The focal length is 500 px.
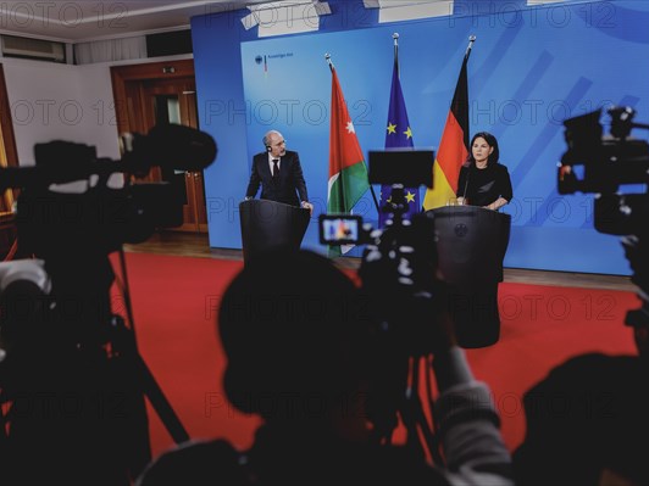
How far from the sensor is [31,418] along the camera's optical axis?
1.38 m

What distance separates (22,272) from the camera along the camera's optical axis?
1250 mm

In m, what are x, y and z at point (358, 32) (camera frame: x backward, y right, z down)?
(-4.61, 0.31, -1.97)

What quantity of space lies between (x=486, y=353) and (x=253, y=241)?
1604 mm

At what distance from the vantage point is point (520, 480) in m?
0.80

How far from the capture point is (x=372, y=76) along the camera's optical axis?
4621 mm

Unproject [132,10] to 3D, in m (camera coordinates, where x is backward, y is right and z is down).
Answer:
(-5.25, -2.04, -2.47)

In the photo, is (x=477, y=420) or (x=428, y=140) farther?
(x=428, y=140)

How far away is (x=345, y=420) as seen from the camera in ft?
2.48

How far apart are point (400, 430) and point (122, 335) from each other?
54.8 inches

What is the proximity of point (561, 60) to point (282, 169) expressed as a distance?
244 cm

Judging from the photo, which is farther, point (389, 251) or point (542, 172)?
point (542, 172)

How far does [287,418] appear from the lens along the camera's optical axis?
667 mm

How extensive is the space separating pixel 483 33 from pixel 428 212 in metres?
2.35

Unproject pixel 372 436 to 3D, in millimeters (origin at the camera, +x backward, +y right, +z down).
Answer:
(-1170, 114, 458)

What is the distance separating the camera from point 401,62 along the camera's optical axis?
4.49 meters

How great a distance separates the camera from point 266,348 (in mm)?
653

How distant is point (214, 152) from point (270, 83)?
4073 millimetres

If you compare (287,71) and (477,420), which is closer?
(477,420)

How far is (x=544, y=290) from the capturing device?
12.9ft

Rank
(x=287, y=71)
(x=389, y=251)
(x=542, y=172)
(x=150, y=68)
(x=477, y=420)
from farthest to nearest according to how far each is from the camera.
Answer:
1. (x=150, y=68)
2. (x=287, y=71)
3. (x=542, y=172)
4. (x=389, y=251)
5. (x=477, y=420)

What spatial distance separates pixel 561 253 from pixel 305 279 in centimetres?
419

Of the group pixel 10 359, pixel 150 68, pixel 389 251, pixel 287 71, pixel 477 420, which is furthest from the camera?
pixel 150 68
